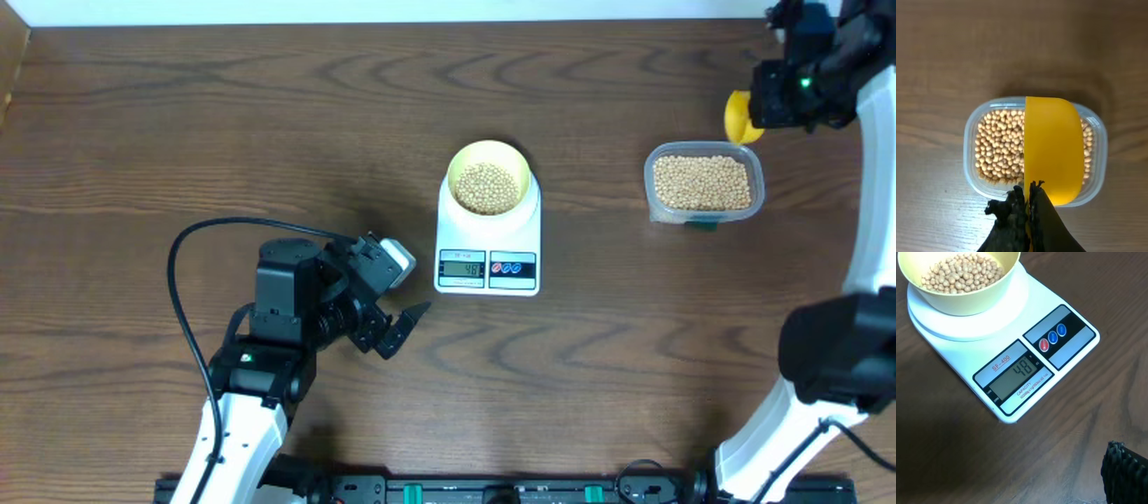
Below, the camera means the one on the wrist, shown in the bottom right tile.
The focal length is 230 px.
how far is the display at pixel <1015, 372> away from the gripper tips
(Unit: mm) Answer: ~146 millimeters
